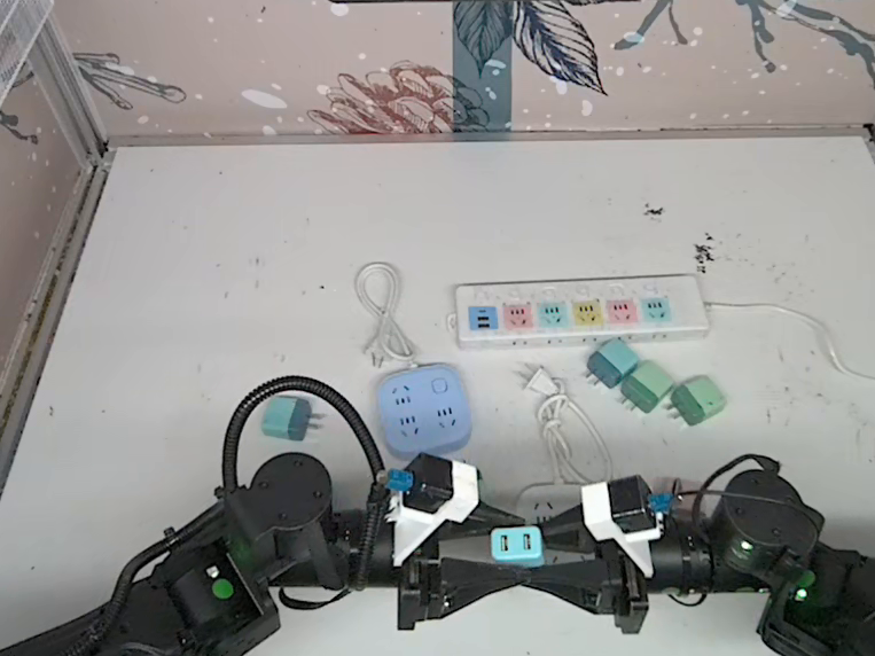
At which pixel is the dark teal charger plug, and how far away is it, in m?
(615, 359), 0.969 m
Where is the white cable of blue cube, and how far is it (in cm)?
(379, 283), 106.5 cm
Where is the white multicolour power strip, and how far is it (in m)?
(584, 312), 1.006 m
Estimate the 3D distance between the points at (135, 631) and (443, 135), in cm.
84.8
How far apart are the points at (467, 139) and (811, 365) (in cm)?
57.6
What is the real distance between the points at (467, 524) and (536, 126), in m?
0.707
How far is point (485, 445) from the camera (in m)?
0.929
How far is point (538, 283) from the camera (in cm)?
103.3
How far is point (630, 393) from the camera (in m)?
0.953
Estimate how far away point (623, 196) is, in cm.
116.1
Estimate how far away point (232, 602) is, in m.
0.595
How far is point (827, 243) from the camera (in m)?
1.109
